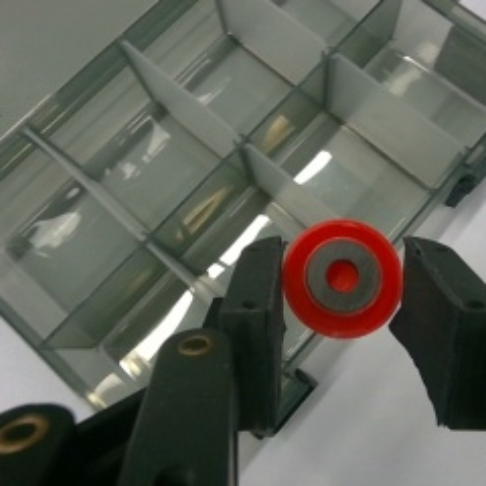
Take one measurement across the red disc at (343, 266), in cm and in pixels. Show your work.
Real size ≈ 2.5 cm
Opposite edges: (343, 219), (343, 337)
Apparent size = 337 − 219 = 118 px
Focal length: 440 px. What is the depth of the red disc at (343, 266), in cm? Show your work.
Distance = focal length × real size ÷ apparent size = 440 × 2.5 ÷ 118 = 9.3 cm
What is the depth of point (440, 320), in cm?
7.7
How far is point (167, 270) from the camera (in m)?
0.184
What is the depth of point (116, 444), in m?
0.064
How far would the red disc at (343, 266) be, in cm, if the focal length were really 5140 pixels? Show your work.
Distance = focal length × real size ÷ apparent size = 5140 × 2.5 ÷ 118 = 108.9 cm
